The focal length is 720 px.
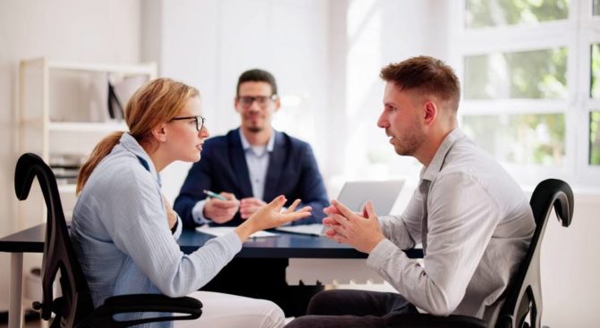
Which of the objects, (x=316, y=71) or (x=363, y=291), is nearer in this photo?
(x=363, y=291)

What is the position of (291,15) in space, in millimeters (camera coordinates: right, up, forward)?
(-65, 1081, 5258)

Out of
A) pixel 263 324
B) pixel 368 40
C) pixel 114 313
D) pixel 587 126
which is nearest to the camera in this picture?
pixel 114 313

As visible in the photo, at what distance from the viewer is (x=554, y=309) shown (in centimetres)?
398

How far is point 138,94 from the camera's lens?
7.10 ft

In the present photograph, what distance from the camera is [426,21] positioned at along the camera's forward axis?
5.22 m

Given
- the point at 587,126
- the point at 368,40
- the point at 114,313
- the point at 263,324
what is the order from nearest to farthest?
the point at 114,313 < the point at 263,324 < the point at 587,126 < the point at 368,40

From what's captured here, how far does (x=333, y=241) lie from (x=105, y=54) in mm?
2633

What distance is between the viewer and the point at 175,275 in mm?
1906

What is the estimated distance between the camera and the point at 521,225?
1.98m

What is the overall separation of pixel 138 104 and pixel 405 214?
3.28 feet

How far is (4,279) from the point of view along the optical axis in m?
4.27

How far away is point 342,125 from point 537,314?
11.3ft

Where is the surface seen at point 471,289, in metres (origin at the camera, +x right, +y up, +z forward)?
(0.47, -0.35, 2.00)

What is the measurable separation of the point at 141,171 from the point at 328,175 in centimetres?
355

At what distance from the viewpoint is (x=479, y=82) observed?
16.3ft

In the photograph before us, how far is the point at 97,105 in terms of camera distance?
14.8 ft

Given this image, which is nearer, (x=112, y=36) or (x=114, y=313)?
(x=114, y=313)

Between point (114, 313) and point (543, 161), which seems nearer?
point (114, 313)

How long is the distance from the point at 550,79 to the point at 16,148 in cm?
332

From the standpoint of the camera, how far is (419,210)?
8.14 feet

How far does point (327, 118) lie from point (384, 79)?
333cm

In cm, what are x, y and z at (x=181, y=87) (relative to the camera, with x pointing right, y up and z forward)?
(-36, 23, 220)
